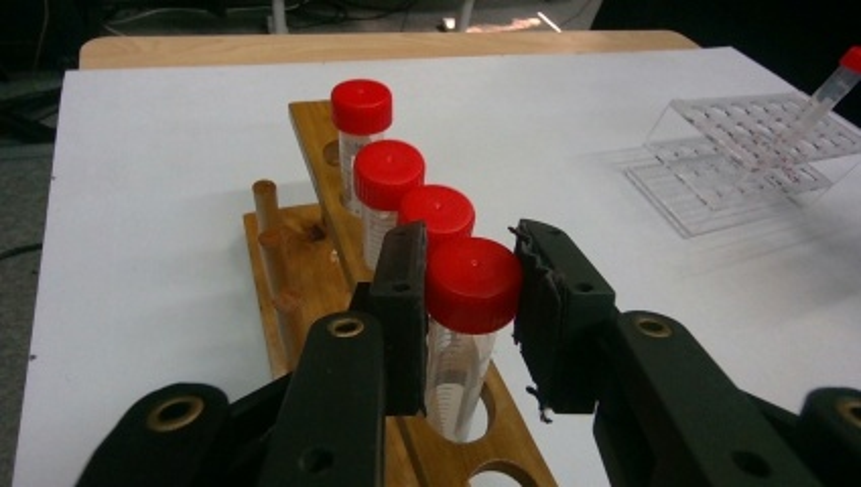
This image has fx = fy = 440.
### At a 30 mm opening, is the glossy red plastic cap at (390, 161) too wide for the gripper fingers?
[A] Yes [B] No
[B]

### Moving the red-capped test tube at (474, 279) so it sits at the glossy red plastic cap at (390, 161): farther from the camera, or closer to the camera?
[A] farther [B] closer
[A]

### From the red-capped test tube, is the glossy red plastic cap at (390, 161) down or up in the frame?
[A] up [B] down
[A]

